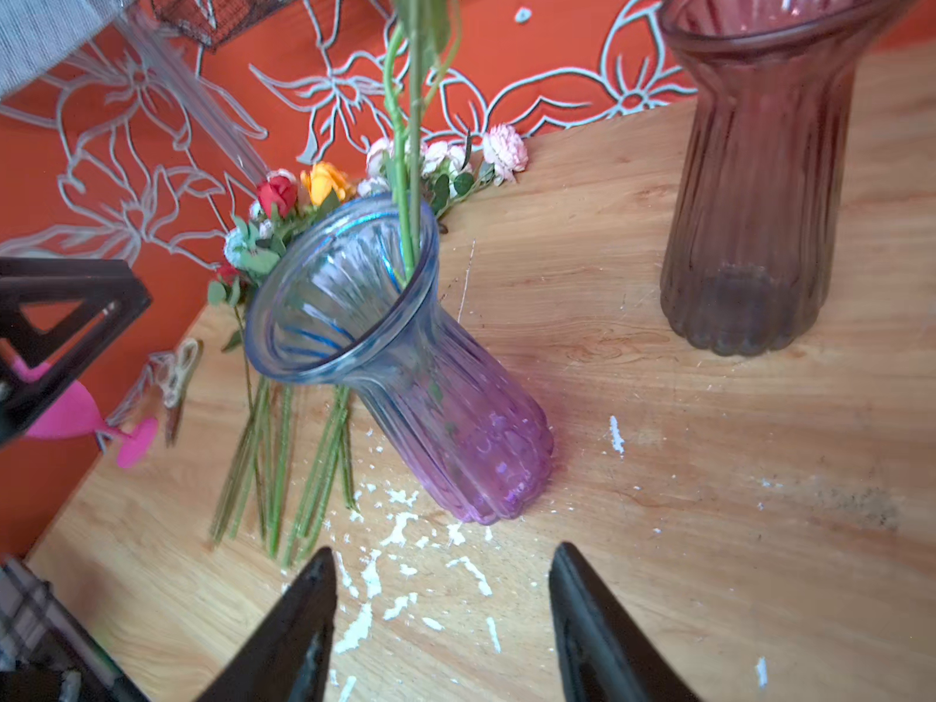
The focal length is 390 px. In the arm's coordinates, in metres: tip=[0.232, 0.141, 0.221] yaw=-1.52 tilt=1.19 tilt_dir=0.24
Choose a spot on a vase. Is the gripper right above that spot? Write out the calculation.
Vase: at (375, 344)
Where the gripper would land: (596, 638)
Offset right in the image ≈ -0.029 m
Offset up in the image ≈ 0.070 m
Image right, in the arm's axes = (cos(yaw), sin(yaw)) = (cos(-1.52), sin(-1.52)) = (0.051, -0.999)
Image up, in the arm's axes = (-sin(yaw), cos(yaw)) = (0.999, 0.051)
Move = offset right × image right + offset up × image up = -0.029 × (0.051, -0.999) + 0.070 × (0.999, 0.051) = (0.068, 0.033) m
Goal = tip + move = (0.232, 0.141) + (0.068, 0.033) = (0.300, 0.174) m
Distance to move = √(0.068² + 0.033²) = 0.076 m
Lined up (within 0.02 m)? 0.076 ≥ 0.02, so no
